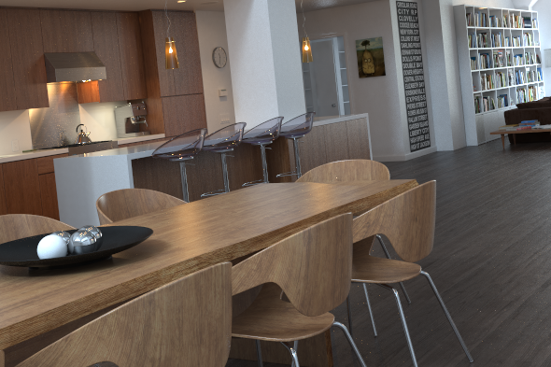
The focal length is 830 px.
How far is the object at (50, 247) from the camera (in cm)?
281.1
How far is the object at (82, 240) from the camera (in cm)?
283.7
